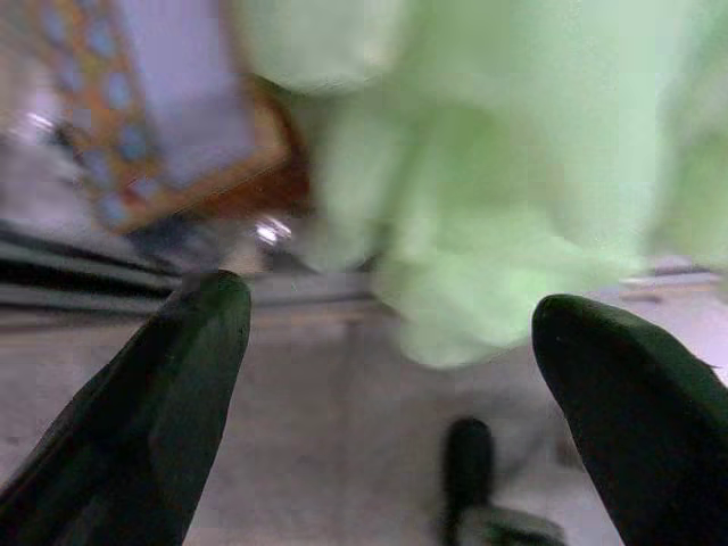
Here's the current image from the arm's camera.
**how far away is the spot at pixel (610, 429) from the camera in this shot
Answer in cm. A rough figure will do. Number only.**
8

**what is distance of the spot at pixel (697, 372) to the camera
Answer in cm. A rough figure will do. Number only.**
7

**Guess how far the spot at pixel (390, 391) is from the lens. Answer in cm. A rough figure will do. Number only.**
64

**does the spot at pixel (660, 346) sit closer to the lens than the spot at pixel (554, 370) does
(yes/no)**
Yes.

